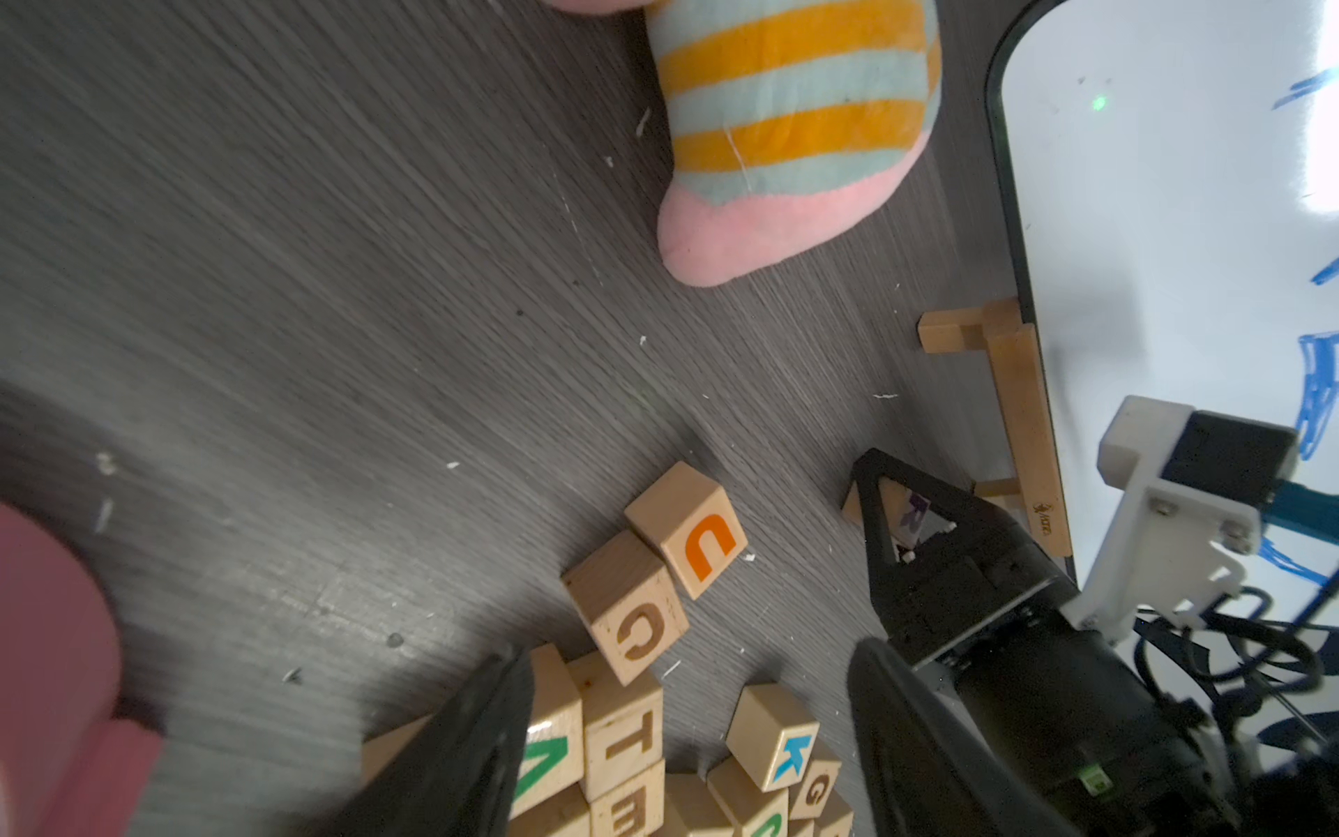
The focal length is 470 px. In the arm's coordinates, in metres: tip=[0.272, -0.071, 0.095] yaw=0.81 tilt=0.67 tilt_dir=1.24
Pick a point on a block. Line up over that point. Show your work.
Block: pixel (681, 513)
Going straight down, the gripper lands at: (541, 521)
Gap right in the picture ≈ 0.040 m
Gap up in the picture ≈ 0.002 m
Picture right, in the arm's axes = (cos(yaw), sin(yaw)) = (cos(0.81), sin(0.81)) = (0.689, 0.724)
Picture up, in the arm's axes = (-sin(yaw), cos(yaw)) = (-0.724, 0.689)
Move = gap right × picture right + gap up × picture up = 0.040 × (0.689, 0.724) + 0.002 × (-0.724, 0.689) = (0.026, 0.030) m
Target = tip + move = (0.272, -0.071) + (0.026, 0.030) = (0.298, -0.041) m
Distance to move = √(0.026² + 0.030²) = 0.040 m
Already lined up (within 0.02 m)? 0.040 ≥ 0.02, so no
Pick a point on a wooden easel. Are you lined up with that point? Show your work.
Wooden easel: pixel (987, 329)
Going straight down, the gripper lands at: (541, 521)
Gap right in the picture ≈ 0.207 m
Gap up in the picture ≈ 0.055 m
Picture right, in the arm's axes = (cos(yaw), sin(yaw)) = (cos(0.81), sin(0.81)) = (0.689, 0.724)
Picture up, in the arm's axes = (-sin(yaw), cos(yaw)) = (-0.724, 0.689)
Move = gap right × picture right + gap up × picture up = 0.207 × (0.689, 0.724) + 0.055 × (-0.724, 0.689) = (0.103, 0.188) m
Target = tip + move = (0.272, -0.071) + (0.103, 0.188) = (0.375, 0.117) m
Distance to move = √(0.103² + 0.188²) = 0.214 m
Lined up (within 0.02 m)? 0.214 ≥ 0.02, so no
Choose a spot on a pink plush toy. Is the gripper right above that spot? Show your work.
Pink plush toy: pixel (797, 85)
Going straight down, the gripper lands at: (541, 521)
Gap right in the picture ≈ 0.041 m
Gap up in the picture ≈ 0.114 m
Picture right, in the arm's axes = (cos(yaw), sin(yaw)) = (cos(0.81), sin(0.81)) = (0.689, 0.724)
Picture up, in the arm's axes = (-sin(yaw), cos(yaw)) = (-0.724, 0.689)
Move = gap right × picture right + gap up × picture up = 0.041 × (0.689, 0.724) + 0.114 × (-0.724, 0.689) = (-0.054, 0.108) m
Target = tip + move = (0.272, -0.071) + (-0.054, 0.108) = (0.218, 0.037) m
Distance to move = √((-0.054)² + 0.108²) = 0.121 m
Lined up (within 0.02 m)? 0.121 ≥ 0.02, so no
